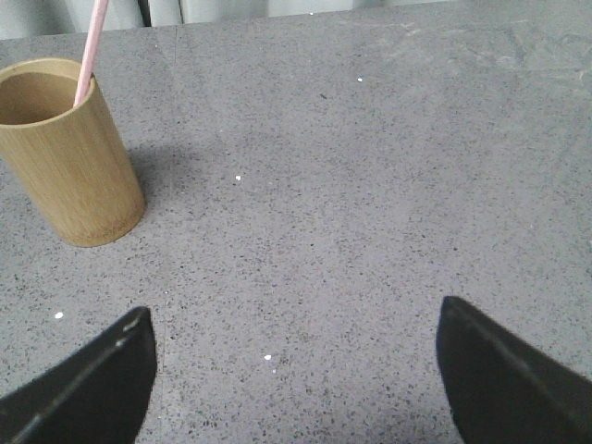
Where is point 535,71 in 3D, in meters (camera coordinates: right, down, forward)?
(0.285, -0.165, 0.542)

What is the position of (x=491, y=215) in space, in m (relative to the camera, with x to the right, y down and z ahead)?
(0.174, 0.003, 0.402)

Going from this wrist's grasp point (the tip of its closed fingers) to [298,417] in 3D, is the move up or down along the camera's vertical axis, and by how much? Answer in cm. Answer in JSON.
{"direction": "down", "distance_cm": 10.0}

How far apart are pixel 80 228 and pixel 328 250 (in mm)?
198

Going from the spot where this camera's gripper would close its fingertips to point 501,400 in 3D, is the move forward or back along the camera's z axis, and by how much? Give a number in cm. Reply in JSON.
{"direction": "back", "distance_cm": 3.3}

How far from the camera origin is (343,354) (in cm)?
32.1

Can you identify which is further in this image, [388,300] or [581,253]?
[581,253]

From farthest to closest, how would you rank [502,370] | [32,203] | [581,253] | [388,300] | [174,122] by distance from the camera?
[174,122]
[32,203]
[581,253]
[388,300]
[502,370]

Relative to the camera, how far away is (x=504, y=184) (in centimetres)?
42.5

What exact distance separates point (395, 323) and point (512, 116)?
0.944 ft

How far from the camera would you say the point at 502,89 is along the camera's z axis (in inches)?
20.52

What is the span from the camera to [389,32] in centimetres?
60.4

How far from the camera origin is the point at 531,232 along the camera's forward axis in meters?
0.39

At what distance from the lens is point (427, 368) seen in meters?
0.31

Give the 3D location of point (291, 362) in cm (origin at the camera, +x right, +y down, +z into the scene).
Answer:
(-0.1, 10.5, 31.8)

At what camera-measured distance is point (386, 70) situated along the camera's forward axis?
1.799 feet

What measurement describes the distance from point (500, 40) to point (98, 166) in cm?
51.7

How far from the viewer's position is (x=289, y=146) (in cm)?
46.3

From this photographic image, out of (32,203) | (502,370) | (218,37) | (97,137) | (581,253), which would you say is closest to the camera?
(502,370)

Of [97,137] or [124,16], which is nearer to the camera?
[97,137]

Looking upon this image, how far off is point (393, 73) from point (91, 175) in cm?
36.8

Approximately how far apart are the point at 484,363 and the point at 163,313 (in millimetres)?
290

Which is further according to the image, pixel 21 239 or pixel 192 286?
pixel 21 239

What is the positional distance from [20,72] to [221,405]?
0.896 feet

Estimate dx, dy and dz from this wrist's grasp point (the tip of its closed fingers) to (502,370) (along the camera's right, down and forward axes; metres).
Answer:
(0.035, -0.003, -0.034)

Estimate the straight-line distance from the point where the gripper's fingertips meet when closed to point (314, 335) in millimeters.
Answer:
222

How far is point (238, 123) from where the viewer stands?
488 mm
